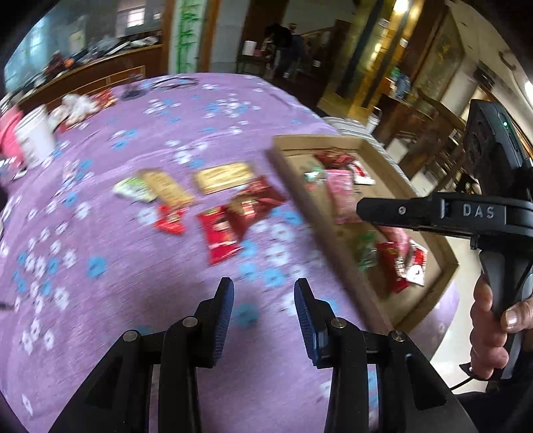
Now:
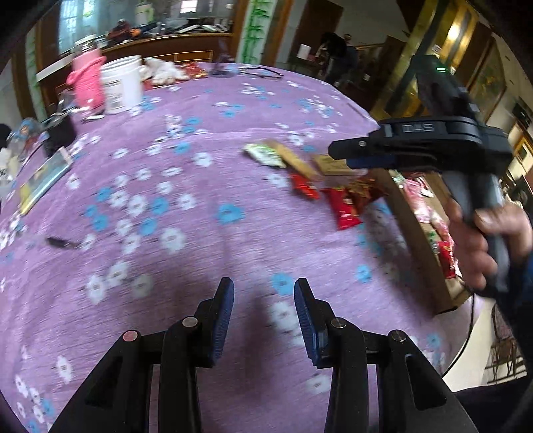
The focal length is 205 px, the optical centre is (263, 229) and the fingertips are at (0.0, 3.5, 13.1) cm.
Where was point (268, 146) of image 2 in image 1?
[137, 179]
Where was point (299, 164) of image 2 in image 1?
[166, 192]
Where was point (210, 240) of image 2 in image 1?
[83, 297]
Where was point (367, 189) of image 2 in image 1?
[249, 204]
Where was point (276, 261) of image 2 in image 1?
[136, 313]
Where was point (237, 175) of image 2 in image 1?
[108, 221]
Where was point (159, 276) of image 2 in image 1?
[57, 331]
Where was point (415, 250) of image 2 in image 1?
[338, 265]
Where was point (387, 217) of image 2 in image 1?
[295, 229]
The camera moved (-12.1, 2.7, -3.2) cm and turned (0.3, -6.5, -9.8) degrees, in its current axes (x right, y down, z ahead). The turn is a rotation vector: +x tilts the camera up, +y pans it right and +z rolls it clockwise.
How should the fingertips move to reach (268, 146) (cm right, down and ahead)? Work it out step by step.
Same point in image 1: (137, 179)
Lens distortion: too large to triangulate
Depth ≈ 25.3 cm
Right of the camera ≈ 0.7 cm
Down from the camera ≈ -10.8 cm
From the fingertips = (right, down, depth) − fingertips = (0.7, -10.8, 25.3) − (0.0, 3.5, 13.1) = (0.7, -14.3, 12.2) cm
Between the fingers? no
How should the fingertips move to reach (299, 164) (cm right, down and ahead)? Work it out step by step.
Same point in image 1: (166, 192)
Lens distortion: too large to triangulate
Depth ≈ 24.5 cm
Right of the camera ≈ 4.6 cm
Down from the camera ≈ -8.2 cm
From the fingertips = (right, down, depth) − fingertips = (4.6, -8.2, 24.5) − (0.0, 3.5, 13.1) = (4.6, -11.7, 11.4) cm
Between the fingers? no
